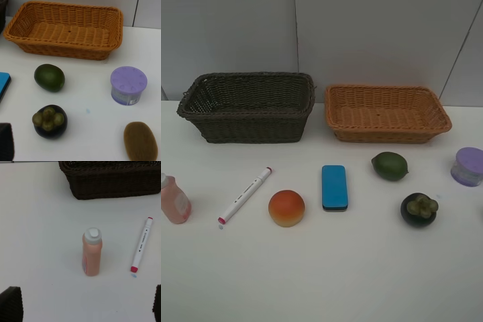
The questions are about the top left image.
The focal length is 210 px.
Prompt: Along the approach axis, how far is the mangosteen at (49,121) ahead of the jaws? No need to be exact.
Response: 22 centimetres

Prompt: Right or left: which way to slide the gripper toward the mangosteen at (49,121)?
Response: Left

